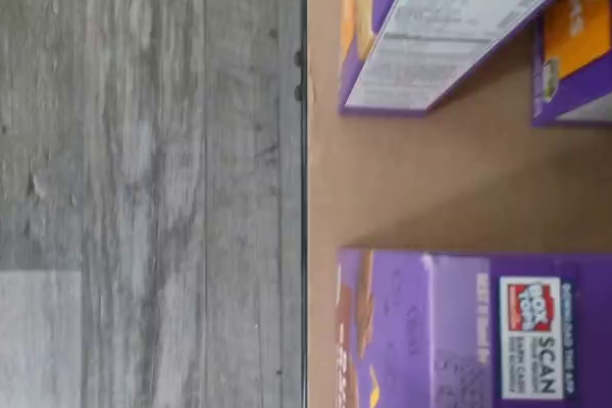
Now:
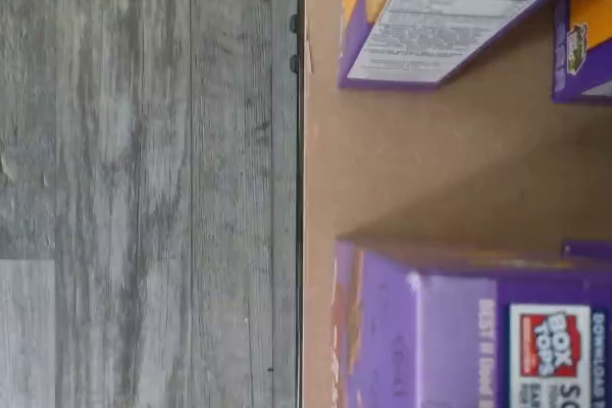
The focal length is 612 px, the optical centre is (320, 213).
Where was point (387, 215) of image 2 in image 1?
[382, 228]
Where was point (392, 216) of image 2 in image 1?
[387, 229]
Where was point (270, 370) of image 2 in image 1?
[279, 373]
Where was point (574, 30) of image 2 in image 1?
[548, 62]
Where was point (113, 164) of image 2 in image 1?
[135, 184]
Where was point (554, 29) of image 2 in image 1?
[531, 61]
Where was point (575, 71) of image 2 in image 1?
[549, 99]
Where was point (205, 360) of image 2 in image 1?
[218, 364]
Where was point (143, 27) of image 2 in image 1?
[163, 60]
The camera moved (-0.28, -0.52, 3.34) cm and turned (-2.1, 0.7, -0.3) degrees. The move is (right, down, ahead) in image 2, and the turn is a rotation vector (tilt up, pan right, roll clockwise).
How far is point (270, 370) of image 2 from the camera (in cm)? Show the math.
Same point in image 1: (279, 373)
Lens distortion: small
Without the rotation = (279, 373) rotated by (2.1, -0.7, 0.3) degrees = (271, 349)
Disparity in y = 349 − 370 = -21 px
Pixels from centre = 349 − 213 = 136 px
Depth = (focal length × move down − pixels from centre × move ahead) ÷ disparity = (612 × (-0.52) − 136 × 3.34) ÷ (-21) = (-318.24 − 454.24) ÷ (-21) = -772.48 ÷ (-21) = 36.8 cm
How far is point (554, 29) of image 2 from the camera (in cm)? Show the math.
Same point in image 1: (531, 61)
Lens distortion: small
Without the rotation = (531, 61) rotated by (2.1, -0.7, 0.3) degrees = (526, 39)
Disparity in x = 526 − 554 = -28 px
Pixels from centre = 526 − 320 = 206 px
Depth = (focal length × move right − pixels from centre × move ahead) ÷ disparity = (612 × (-0.28) − 206 × 3.34) ÷ (-28) = (-171.36 − 688.04) ÷ (-28) = -859.4 ÷ (-28) = 30.7 cm
